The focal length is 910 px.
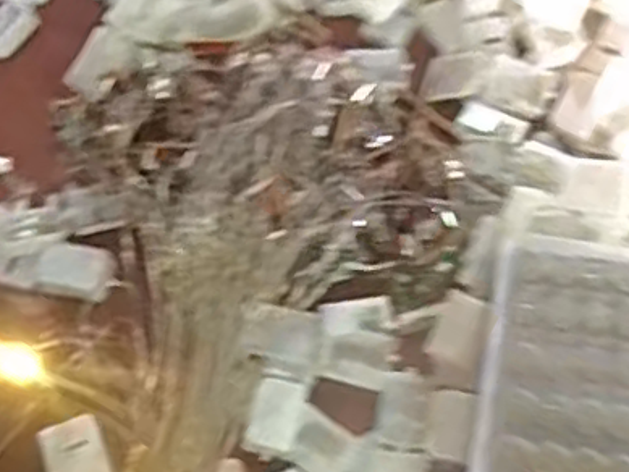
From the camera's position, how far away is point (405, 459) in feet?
1.048

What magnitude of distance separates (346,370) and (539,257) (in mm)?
81

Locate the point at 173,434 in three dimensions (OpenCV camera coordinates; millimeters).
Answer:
(-45, 63, 293)

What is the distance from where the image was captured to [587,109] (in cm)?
35.7

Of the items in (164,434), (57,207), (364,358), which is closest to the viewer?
(164,434)

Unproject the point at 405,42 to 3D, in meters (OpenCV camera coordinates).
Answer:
(0.039, -0.084, 0.398)

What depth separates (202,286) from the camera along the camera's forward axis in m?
0.309

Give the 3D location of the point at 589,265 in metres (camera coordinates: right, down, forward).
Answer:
(0.097, 0.011, 0.318)

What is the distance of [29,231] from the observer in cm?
36.5

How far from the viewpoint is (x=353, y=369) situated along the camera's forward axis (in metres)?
0.333

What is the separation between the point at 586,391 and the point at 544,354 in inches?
0.73

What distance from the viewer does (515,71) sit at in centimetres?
36.9

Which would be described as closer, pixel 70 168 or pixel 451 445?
pixel 451 445

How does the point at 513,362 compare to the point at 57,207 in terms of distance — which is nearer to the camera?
the point at 513,362

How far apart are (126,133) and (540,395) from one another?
6.86 inches

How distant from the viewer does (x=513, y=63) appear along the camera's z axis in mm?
368

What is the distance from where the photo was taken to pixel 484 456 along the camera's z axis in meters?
0.293

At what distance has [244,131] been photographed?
327mm

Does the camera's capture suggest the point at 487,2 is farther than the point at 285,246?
Yes

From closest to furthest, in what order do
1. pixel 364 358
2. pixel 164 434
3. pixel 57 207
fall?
pixel 164 434
pixel 364 358
pixel 57 207

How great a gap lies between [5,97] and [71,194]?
70mm

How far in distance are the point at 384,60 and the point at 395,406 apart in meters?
0.145

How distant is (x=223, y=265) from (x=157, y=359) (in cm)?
3.8
